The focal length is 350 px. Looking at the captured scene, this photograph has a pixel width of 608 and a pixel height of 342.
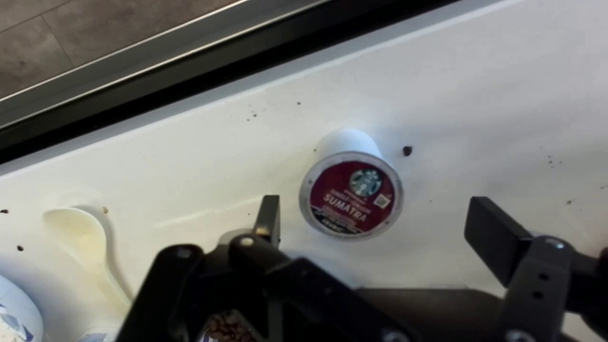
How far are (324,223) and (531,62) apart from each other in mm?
129

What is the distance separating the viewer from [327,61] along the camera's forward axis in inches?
6.98

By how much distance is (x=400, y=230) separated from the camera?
22.6 cm

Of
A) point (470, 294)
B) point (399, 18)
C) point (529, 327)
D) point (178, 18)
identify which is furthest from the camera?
point (178, 18)

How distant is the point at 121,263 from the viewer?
0.823ft

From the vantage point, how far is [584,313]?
11.5cm

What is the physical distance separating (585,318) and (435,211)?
10.5cm

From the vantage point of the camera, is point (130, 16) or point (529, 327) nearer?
point (529, 327)

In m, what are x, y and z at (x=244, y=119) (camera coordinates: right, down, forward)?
(-0.035, -0.029, 0.194)

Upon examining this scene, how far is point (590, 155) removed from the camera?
0.634ft

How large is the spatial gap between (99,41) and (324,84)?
1.139 metres

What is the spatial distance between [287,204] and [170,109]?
8.9 cm

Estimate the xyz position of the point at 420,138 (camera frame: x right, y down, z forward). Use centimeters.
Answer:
(6.3, -1.8, 19.4)

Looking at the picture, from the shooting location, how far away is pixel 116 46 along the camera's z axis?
3.489ft

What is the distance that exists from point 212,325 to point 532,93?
0.259 meters

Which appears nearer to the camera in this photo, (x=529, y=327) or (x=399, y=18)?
(x=529, y=327)

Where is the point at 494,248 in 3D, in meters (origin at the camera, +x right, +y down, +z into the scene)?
(0.073, 0.030, 0.136)

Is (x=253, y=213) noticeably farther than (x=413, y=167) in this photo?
Yes

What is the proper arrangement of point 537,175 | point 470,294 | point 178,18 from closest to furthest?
point 470,294, point 537,175, point 178,18

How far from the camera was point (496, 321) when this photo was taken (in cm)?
7.3

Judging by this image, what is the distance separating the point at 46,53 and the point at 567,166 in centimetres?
135.5

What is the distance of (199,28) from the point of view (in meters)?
0.225

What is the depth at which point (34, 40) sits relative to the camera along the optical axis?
106.6 cm
